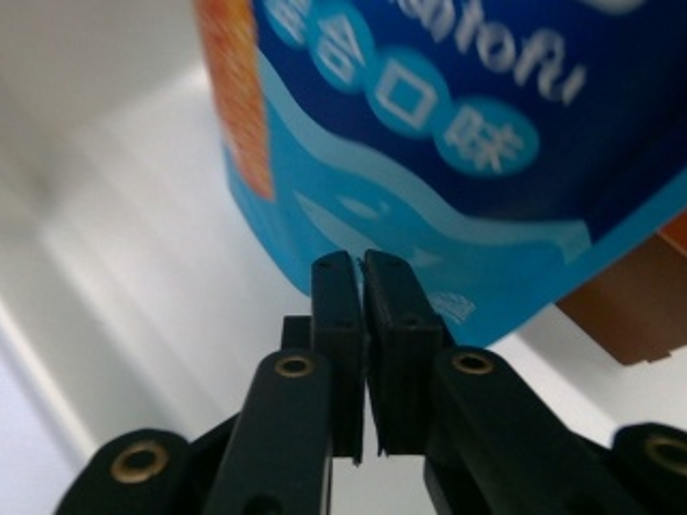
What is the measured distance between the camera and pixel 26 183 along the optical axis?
0.539ft

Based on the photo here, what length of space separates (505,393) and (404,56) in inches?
2.11

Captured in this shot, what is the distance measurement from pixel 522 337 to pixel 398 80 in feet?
0.42

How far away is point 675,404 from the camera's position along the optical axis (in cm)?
17.4

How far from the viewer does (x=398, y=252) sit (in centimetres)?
9.6

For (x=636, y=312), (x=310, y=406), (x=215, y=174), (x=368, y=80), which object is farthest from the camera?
(x=215, y=174)

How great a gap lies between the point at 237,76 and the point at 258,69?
12 mm

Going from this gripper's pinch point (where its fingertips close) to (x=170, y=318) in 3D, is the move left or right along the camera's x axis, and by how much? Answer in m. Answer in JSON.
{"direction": "left", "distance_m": 0.063}

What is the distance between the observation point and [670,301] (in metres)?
0.14

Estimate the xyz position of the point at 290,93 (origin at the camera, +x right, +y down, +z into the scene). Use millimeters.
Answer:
(-12, -36, 101)

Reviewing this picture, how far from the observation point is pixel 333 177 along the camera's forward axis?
0.11 metres

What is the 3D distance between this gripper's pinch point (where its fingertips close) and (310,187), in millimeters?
28

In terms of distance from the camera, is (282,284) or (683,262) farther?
(282,284)

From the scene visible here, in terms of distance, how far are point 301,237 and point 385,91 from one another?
0.07 m

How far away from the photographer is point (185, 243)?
17.4 cm

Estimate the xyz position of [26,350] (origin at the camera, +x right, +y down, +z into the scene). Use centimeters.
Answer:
(-9.0, 2.7, 12.7)

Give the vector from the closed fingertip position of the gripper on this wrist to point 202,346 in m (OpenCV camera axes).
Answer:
(-0.051, 0.024, 0.046)

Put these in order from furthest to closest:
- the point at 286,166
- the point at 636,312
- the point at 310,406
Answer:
1. the point at 636,312
2. the point at 286,166
3. the point at 310,406

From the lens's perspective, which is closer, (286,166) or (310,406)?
(310,406)

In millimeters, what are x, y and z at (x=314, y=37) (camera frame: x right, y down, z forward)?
(-5, -41, 86)

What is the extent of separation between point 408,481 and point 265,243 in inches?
3.72

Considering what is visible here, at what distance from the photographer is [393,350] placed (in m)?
0.07

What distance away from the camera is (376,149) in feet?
0.31

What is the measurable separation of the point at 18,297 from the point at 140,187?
6.2 centimetres

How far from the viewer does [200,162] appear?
0.19m

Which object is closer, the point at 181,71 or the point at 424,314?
the point at 424,314

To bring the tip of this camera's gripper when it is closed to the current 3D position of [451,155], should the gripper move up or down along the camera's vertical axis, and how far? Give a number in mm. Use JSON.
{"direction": "up", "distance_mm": 25}
